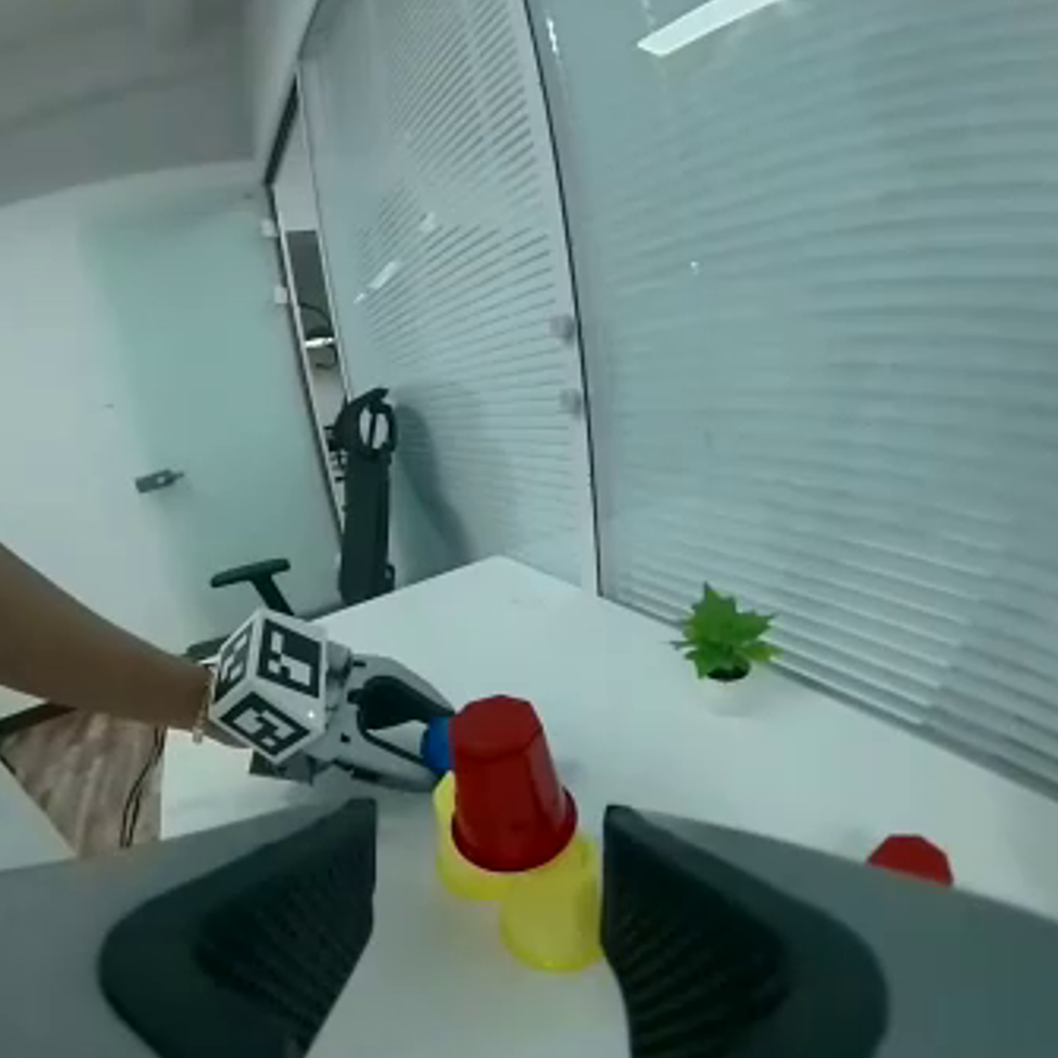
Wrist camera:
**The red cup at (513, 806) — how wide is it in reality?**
2.1 in

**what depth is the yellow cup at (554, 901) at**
8.8 in

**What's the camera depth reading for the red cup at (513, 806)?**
8.8 in

